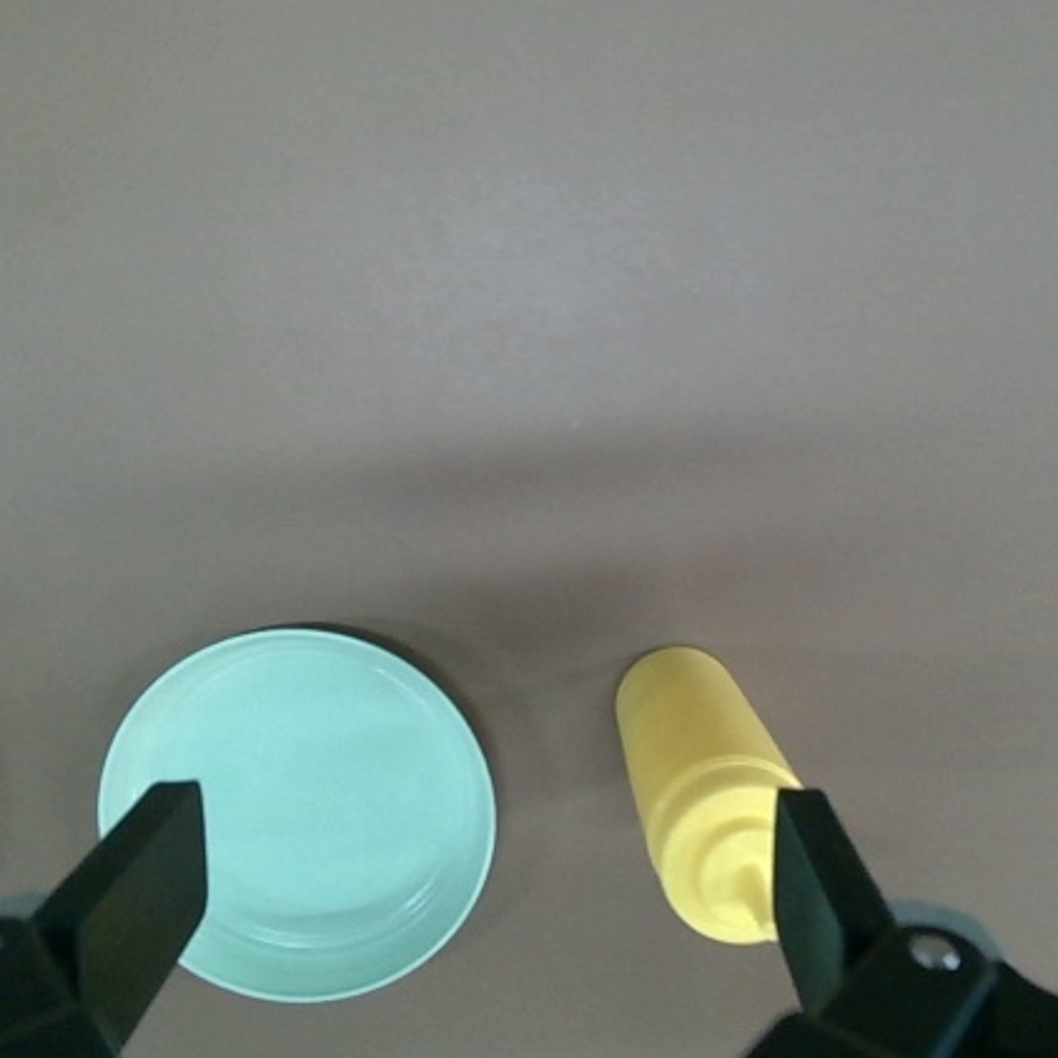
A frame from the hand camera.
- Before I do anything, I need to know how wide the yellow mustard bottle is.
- Approx. 6.0 centimetres
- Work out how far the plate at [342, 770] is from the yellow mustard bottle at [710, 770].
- Approx. 22.2 centimetres
